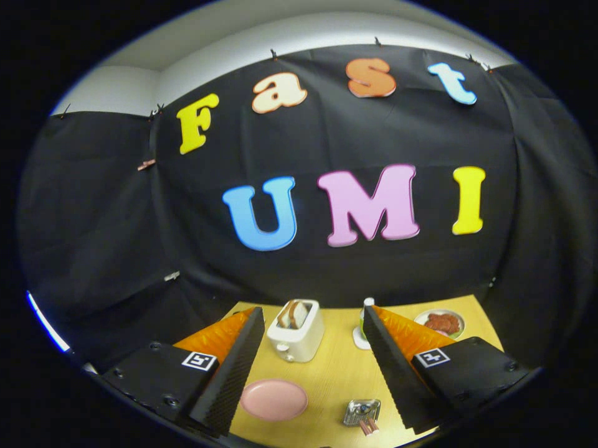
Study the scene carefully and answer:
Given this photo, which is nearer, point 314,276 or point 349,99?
point 349,99

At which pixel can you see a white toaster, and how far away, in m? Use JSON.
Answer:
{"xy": [293, 335], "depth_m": 0.498}

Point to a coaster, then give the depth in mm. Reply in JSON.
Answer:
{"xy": [359, 340], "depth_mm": 566}

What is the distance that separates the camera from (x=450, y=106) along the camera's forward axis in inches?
18.34

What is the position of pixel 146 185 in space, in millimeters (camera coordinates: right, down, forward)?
(-857, -254, 890)

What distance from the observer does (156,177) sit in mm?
922

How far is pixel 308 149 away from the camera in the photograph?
671 mm

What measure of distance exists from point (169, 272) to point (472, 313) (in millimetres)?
1481

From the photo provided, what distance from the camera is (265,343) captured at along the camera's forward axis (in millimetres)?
651

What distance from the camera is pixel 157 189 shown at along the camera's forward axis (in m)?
0.93

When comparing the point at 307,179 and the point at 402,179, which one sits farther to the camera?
the point at 307,179

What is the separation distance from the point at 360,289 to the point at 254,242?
493 mm

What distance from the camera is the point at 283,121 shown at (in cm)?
66.4

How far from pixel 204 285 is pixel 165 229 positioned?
0.42m

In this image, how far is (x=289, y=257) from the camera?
2.674 ft

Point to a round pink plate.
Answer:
(273, 399)

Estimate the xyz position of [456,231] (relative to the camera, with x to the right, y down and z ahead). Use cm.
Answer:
(58.6, 2.4, 60.1)

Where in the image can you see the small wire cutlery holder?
(360, 411)

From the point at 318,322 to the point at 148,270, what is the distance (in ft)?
2.96

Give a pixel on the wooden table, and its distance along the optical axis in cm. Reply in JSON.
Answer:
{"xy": [334, 373], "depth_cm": 44.7}

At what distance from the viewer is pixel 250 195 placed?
2.548ft
